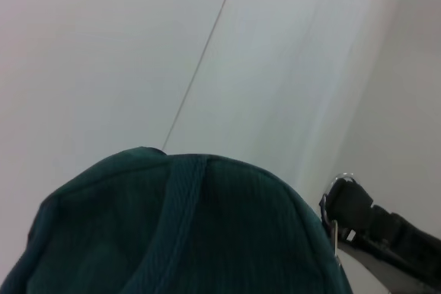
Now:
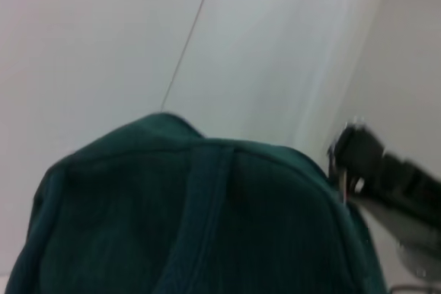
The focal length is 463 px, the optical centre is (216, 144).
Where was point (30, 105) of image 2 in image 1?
[38, 142]
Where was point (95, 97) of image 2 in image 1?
[100, 136]
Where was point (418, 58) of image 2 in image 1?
[417, 103]
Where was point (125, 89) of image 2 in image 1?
[129, 128]
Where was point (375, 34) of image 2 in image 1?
[375, 79]
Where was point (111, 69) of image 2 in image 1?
[116, 109]
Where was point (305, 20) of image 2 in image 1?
[305, 65]
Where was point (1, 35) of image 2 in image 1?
[15, 76]
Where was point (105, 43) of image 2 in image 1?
[112, 85]
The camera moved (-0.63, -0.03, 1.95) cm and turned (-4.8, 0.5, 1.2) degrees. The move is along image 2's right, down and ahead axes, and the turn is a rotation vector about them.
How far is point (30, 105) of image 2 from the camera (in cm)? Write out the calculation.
Same point in image 1: (38, 142)
Lens distortion: small
Without the rotation = (38, 142) rotated by (4.8, -0.5, -1.2) degrees = (32, 107)
Shift in x = 32 - 30 = 2 px, too small to triangulate
Depth ≈ 45.7 cm
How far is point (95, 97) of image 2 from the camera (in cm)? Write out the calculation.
Same point in image 1: (100, 136)
Lens distortion: small
Without the rotation = (100, 136) rotated by (4.8, -0.5, -1.2) degrees = (95, 99)
Shift in y = 99 - 97 = 2 px, too small to triangulate
Depth ≈ 53.0 cm
